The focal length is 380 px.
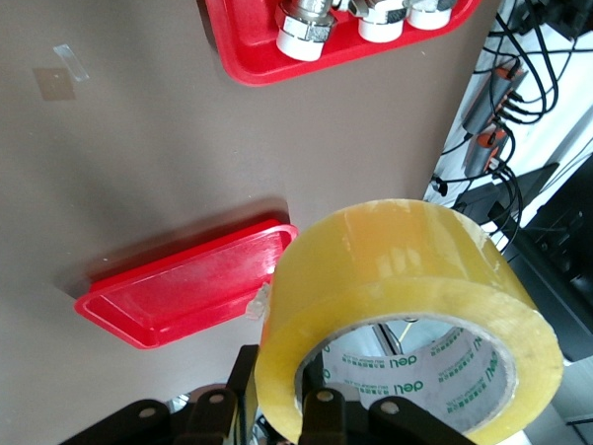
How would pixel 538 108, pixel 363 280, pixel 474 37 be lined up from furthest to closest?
pixel 538 108 → pixel 474 37 → pixel 363 280

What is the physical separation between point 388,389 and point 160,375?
94.6cm

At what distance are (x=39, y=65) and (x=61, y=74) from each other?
0.049 ft

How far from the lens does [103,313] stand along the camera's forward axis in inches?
23.51

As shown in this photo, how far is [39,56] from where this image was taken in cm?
29.7

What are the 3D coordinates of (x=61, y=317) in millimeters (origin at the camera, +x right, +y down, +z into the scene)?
(-364, 147, 596)

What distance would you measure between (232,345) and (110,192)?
0.66m

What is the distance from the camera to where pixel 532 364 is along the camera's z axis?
0.407ft

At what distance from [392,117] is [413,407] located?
44.7 centimetres

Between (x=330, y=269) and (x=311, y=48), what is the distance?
26.6cm

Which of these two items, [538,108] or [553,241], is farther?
[553,241]

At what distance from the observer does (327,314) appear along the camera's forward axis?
0.374 ft

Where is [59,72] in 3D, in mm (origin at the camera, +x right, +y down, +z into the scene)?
(-192, -121, 311)

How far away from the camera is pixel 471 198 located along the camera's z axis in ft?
2.51

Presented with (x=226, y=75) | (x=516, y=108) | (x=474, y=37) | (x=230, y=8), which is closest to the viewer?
(x=230, y=8)

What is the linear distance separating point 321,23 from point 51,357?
0.72 meters

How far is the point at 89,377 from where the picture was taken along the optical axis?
82.2 centimetres

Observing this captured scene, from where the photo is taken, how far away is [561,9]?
0.41m

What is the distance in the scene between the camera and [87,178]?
0.40 metres

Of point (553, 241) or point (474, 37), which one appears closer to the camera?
point (474, 37)

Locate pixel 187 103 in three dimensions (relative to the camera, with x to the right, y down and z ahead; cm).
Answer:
(-10.6, -11.7, 37.6)

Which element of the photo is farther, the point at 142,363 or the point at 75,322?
the point at 142,363

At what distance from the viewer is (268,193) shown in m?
0.54
